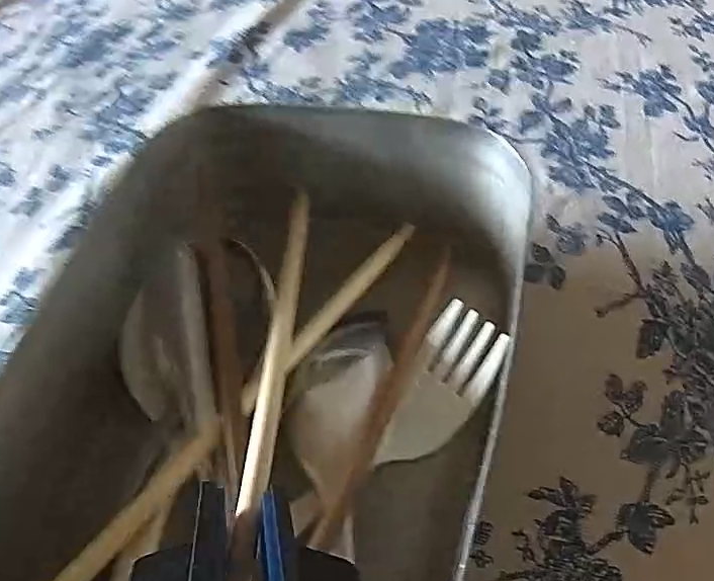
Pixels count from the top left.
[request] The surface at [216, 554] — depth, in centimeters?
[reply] 9.0 cm
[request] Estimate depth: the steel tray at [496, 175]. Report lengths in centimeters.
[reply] 18.3 cm
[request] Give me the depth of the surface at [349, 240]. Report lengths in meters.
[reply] 0.224 m
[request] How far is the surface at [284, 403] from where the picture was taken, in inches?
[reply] 6.7 in
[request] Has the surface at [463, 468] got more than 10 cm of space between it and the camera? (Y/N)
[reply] Y
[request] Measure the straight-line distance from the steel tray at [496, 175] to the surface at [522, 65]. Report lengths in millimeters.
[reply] 149 mm
